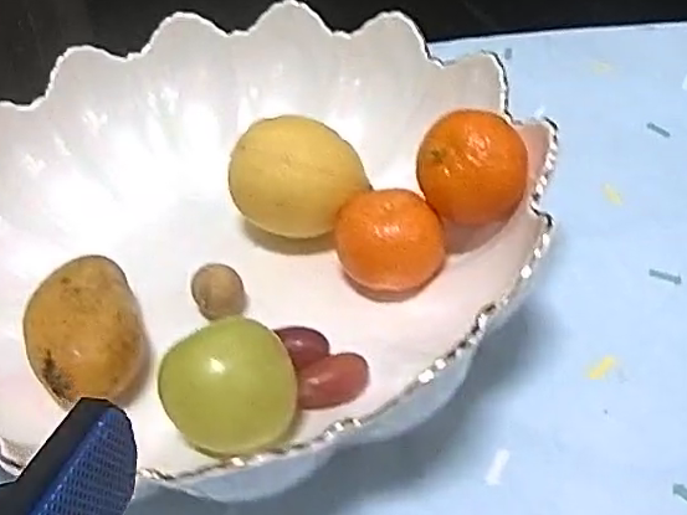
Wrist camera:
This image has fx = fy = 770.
Q1. Should a rope on the white scalloped bowl at [46, 192] be pulled leftwards to centre it in the frame?
A1. no

Q2. If a laser pointer's dot moved from the yellow lemon at [295, 171] to the mango at [83, 326] on a screen displaying this picture, would it travel left or right?
A2. left

Q3. If the robot grabbed the mango at [83, 326] when it meant to grab the yellow lemon at [295, 171], did it err to the left or right?
A3. left

